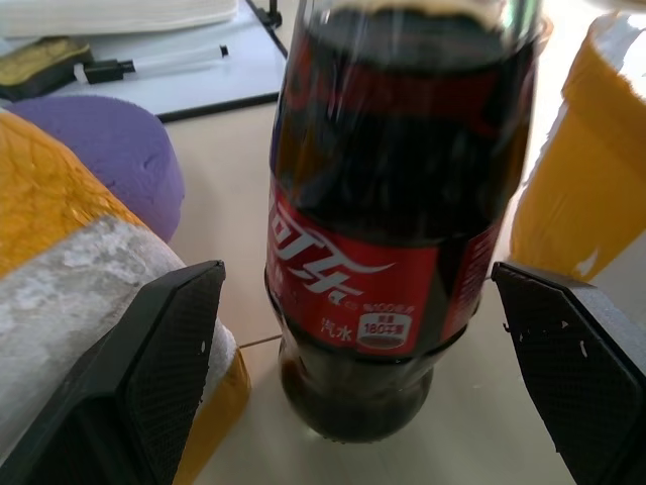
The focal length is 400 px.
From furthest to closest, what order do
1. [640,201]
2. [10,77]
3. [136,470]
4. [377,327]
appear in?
[10,77]
[640,201]
[377,327]
[136,470]

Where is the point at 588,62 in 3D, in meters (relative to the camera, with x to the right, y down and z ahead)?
(0.085, -0.059, 0.125)

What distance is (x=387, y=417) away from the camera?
0.424 ft

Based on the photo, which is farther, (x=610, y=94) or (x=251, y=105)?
(x=251, y=105)

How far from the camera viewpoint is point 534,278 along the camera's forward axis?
0.278 ft

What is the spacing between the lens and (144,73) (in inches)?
10.76

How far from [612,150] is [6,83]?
0.32m

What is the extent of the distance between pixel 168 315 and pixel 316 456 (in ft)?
0.30

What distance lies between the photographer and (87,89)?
268 millimetres

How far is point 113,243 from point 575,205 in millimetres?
144

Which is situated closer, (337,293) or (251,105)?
(337,293)

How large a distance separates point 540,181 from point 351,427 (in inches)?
4.63

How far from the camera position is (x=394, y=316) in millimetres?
79

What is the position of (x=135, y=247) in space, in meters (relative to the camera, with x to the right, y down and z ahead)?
(-0.044, 0.000, 0.093)

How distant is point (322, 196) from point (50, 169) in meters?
0.07

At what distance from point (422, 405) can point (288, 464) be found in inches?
2.04

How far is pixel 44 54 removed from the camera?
26.7 cm

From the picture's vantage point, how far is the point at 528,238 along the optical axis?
0.17m

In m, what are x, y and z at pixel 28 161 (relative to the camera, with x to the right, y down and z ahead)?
(-0.065, -0.019, 0.087)

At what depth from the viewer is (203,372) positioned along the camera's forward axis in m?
0.09

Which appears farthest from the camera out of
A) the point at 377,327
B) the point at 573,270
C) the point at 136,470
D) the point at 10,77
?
the point at 10,77

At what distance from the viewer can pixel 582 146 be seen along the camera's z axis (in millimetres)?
130

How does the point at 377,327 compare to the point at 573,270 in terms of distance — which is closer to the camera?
the point at 377,327
